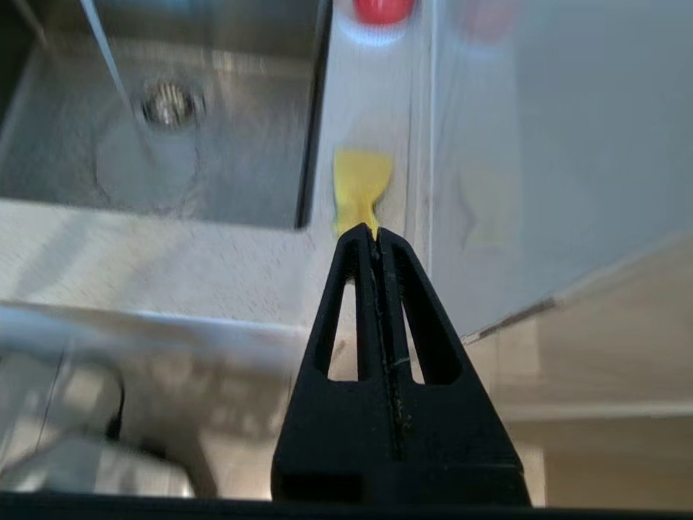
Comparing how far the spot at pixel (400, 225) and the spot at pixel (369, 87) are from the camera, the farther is the spot at pixel (369, 87).
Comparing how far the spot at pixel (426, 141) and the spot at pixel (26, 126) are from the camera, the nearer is the spot at pixel (426, 141).
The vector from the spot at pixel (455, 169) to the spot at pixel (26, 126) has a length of 69 centimeters.
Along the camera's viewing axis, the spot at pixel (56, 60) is 72 centimeters out.
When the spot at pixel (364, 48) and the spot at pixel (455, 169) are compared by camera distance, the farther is the spot at pixel (364, 48).
